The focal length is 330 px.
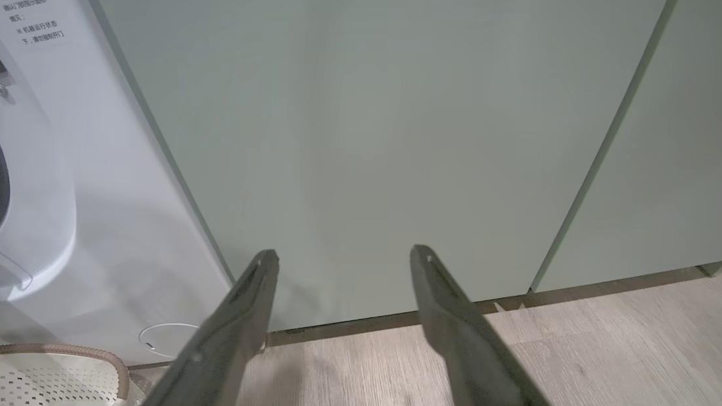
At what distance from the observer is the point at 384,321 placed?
560 millimetres

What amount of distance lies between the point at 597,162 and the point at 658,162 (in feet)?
0.271

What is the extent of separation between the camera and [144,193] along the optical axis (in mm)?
278

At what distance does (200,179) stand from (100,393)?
15.89 inches

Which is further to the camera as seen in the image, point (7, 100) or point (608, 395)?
point (608, 395)

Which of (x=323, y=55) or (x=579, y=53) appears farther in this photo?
(x=579, y=53)

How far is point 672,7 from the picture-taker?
256 mm

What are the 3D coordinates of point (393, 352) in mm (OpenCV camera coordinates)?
(52, 244, 518)

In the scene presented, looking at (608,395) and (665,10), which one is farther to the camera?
(608,395)

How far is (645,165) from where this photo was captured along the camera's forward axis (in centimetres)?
36.2

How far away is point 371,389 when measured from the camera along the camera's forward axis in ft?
1.548

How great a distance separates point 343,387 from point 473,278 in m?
0.254

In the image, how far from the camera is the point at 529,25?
248 millimetres

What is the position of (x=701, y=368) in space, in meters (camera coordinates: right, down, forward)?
(0.523, 0.253, 0.476)

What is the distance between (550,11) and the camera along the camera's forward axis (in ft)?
0.799

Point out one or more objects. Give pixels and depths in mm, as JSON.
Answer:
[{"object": "pale green cabinet", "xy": [387, 111], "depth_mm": 271}, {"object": "washing machine", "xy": [90, 243], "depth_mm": 303}]

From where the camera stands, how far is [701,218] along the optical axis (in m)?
0.445

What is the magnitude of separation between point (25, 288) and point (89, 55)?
316 mm
